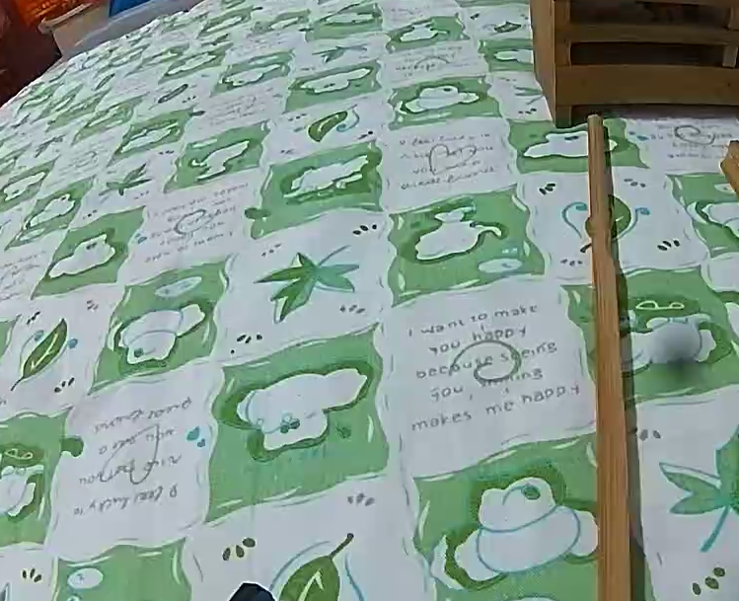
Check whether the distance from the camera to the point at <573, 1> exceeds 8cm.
Yes.

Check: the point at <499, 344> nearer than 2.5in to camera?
No.

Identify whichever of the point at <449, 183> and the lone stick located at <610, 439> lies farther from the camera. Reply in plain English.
For the point at <449, 183> versus the lone stick located at <610, 439>, the deeper object is the point at <449, 183>.

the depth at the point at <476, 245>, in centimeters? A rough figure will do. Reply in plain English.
The point at <476, 245> lies at roughly 18cm from the camera.

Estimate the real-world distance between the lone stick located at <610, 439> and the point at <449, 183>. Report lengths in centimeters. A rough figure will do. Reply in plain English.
The straight-line distance between the lone stick located at <610, 439> and the point at <449, 183> is 11cm.

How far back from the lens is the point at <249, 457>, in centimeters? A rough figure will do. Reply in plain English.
The point at <249, 457> is at a depth of 14cm.

